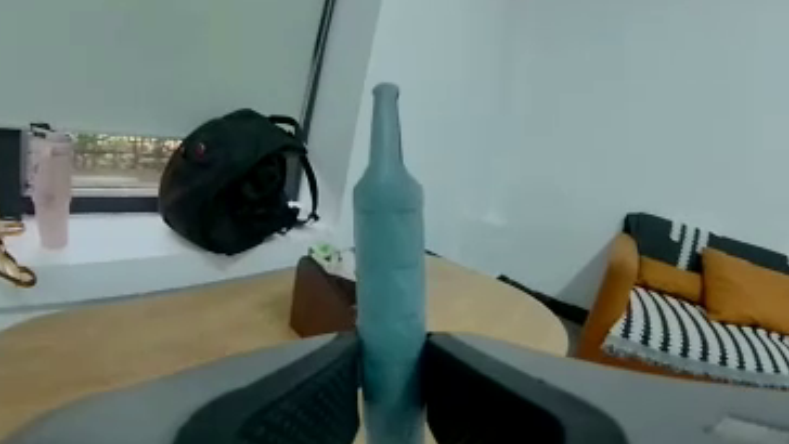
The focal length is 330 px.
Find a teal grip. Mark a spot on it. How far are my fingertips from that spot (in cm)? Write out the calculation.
Where the fingertips would meet: pixel (407, 328), depth ≈ 11.0 cm
Teal grip: pixel (389, 198), depth ≈ 9.2 cm
Ahead = object depth − fingertip depth = 9.2 − 11.0 = -1.8 cm
Right of the fingertips ≈ -0.7 cm
Down from the fingertips ≈ -4.8 cm
Total distance = √(ahead² + right² + down²) = √((-1.8)² + (-0.7)² + (-4.8)²) = 5.2 cm
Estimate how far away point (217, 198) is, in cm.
70.9
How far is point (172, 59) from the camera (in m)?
0.778
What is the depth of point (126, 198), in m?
0.825
